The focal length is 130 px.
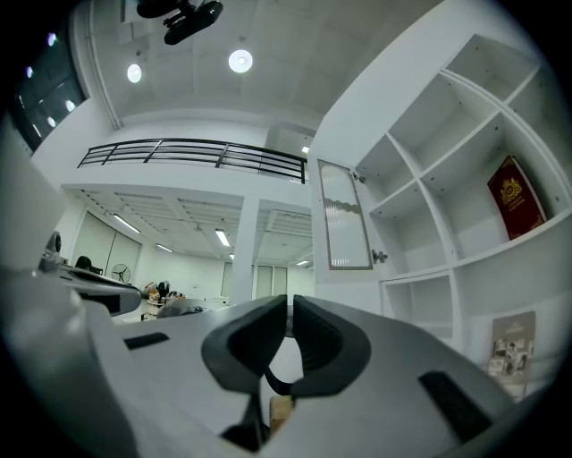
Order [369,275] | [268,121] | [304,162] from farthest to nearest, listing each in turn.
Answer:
1. [268,121]
2. [304,162]
3. [369,275]

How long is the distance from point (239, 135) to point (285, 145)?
5.186ft

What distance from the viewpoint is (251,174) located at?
196.0 centimetres

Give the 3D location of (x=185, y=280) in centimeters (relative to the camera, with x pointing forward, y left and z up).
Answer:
(526.7, 485.5, -248.2)

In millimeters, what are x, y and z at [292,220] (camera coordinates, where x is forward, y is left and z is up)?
(2832, -101, 160)

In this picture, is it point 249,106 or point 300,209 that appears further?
point 249,106

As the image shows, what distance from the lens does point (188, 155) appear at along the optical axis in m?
2.154

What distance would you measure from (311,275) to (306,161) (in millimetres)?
5730

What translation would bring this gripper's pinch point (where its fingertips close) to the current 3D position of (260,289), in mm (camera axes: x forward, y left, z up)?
(6321, 1380, -3055)

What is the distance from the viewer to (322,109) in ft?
11.227

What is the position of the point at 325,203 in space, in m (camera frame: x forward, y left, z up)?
(0.562, -0.162, 0.106)

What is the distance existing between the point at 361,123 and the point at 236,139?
3070mm

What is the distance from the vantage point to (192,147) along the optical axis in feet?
7.131

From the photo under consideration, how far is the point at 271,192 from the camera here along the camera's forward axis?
1.931 metres

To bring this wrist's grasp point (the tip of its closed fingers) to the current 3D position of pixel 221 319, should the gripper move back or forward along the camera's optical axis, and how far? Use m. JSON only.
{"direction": "back", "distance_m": 0.041}

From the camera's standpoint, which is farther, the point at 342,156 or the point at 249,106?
the point at 249,106

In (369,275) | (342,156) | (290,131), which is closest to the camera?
(369,275)

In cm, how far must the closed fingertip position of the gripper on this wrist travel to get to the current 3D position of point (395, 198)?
63.2

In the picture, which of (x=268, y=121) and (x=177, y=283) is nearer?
(x=268, y=121)

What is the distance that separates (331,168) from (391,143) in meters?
0.371

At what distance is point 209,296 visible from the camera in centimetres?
544.1

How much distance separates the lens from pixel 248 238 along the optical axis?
1.597m

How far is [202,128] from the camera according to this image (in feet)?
9.164

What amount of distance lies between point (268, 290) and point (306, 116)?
7428 millimetres

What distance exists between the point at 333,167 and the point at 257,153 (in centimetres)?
244.5

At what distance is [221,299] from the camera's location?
5668 millimetres

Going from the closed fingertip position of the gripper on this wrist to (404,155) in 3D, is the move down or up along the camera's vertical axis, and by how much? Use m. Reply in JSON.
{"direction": "up", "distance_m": 0.360}
